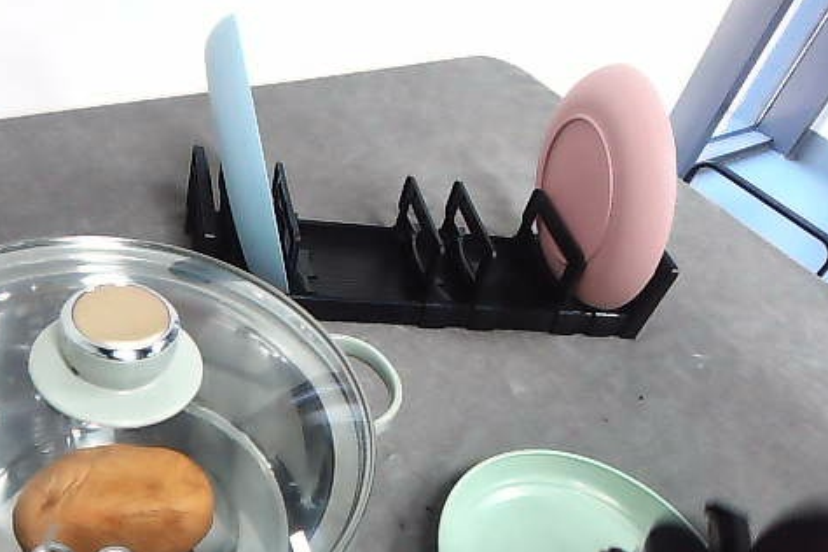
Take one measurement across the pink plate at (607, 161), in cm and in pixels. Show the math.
Real size ≈ 19.3 cm
Edges: (606, 67), (606, 308)
Size in pixels = 308 - 67 = 241 px
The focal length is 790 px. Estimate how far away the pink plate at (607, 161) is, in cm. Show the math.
Distance from the camera = focal length × real size / size in pixels = 790 × 19.3 / 241 = 63.3 cm
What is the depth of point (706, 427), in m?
0.671
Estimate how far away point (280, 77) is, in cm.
94.6
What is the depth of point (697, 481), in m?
0.623
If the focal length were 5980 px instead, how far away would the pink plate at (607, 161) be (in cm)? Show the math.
Distance from the camera = focal length × real size / size in pixels = 5980 × 19.3 / 241 = 478.9 cm
